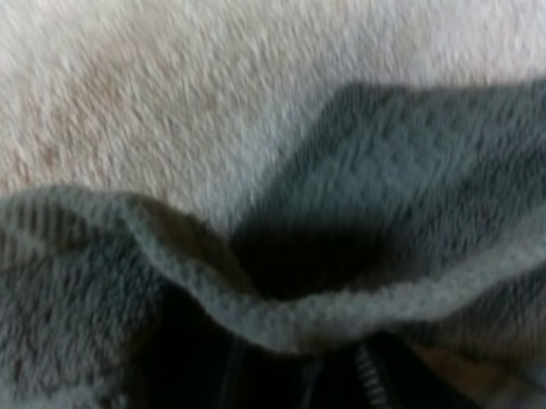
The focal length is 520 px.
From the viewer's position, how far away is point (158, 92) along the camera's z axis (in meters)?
0.150

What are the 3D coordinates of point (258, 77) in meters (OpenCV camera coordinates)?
(-0.007, -0.040, 0.150)

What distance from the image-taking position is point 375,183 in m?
0.120

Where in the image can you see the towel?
(282, 319)

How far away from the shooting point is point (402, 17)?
0.149 metres

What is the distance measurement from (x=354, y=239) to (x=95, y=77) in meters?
0.088

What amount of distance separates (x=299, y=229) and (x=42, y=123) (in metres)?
0.083

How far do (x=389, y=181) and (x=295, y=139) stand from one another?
0.131 feet

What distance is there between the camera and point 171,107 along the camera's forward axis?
0.150 metres

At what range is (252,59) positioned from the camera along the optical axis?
15.0 cm

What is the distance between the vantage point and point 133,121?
0.151m

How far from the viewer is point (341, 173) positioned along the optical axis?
0.123 m

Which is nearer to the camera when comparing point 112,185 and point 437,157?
point 437,157

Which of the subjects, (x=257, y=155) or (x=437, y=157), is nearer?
(x=437, y=157)

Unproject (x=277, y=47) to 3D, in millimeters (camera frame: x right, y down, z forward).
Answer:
(-2, -48, 150)

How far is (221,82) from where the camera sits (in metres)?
0.150

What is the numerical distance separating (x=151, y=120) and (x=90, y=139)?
0.060 ft
